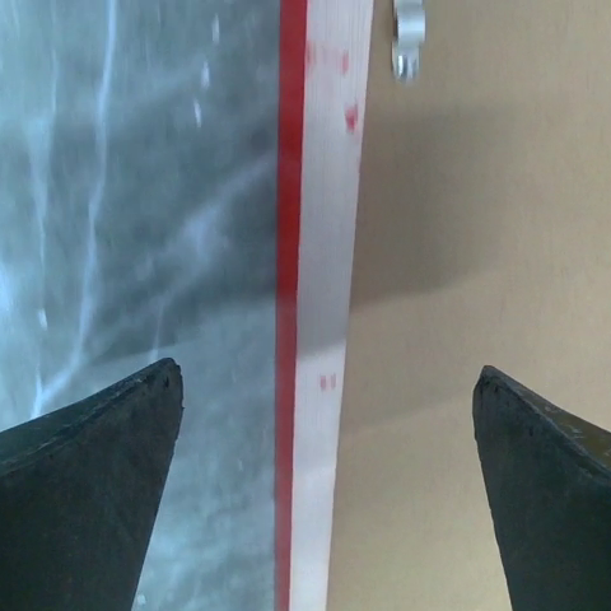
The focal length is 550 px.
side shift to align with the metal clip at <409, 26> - right: 0.020 m
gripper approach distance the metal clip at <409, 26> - 0.059 m
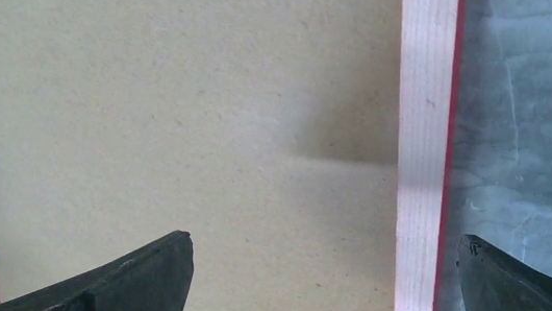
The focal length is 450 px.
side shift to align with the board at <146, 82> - left: 0.082 m
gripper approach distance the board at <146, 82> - 0.083 m
